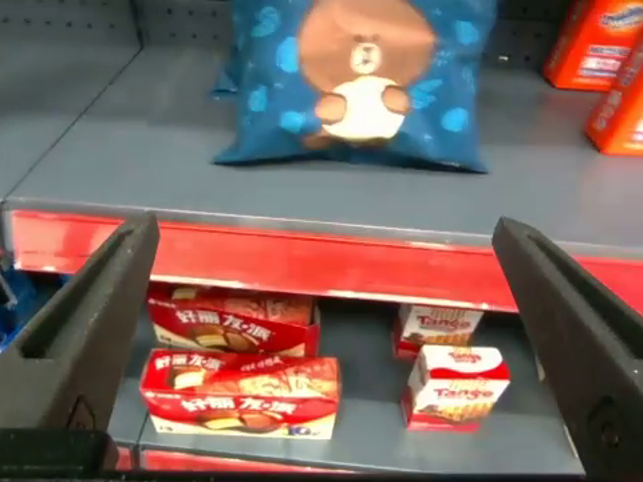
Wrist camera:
Input: Check whether the blue snack bag near 361,81 lies at a greater depth than point 122,67. Answer yes or no.
Output: No.
Input: Given point 498,463 and point 236,67, return the one farther from the camera. Tell me briefly.
Output: Point 498,463, it's more distant.
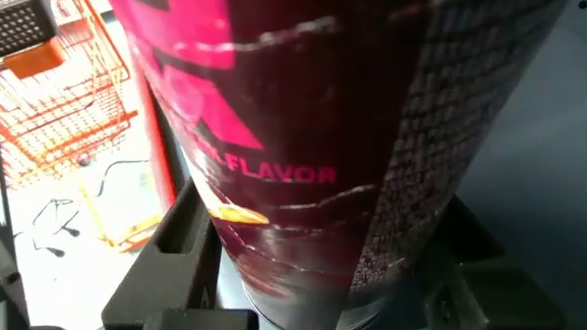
Input: Check whether point 52,34 lies at a greater depth than point 506,223. Answer yes or no.
Output: Yes.
Input: Given point 529,102 and point 94,228, return the one farther from the camera. Tell me briefly.
Output: Point 94,228, it's more distant.
